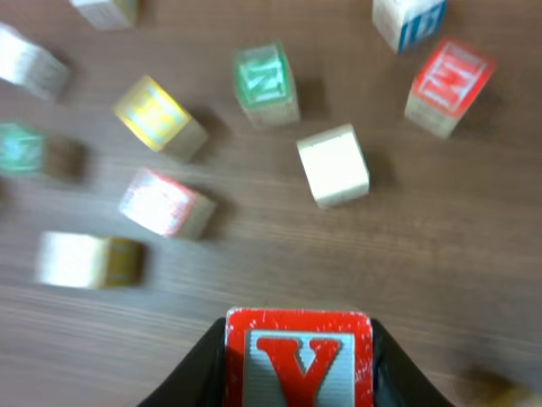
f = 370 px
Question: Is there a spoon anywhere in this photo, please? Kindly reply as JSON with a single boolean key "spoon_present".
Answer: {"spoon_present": false}

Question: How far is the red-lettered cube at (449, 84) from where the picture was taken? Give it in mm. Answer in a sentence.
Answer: That's 184 millimetres.

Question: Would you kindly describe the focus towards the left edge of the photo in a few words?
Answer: Soft and noticeably blurry.

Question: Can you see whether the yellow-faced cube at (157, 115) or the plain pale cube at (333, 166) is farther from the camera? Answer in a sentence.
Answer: The yellow-faced cube sits farther back.

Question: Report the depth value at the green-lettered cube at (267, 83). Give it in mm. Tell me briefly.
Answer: About 208 millimetres from the camera.

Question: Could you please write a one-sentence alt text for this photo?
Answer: A gripper holds a block marked with a red letter V above a brown wooden surface scattered with small colourful cubes.

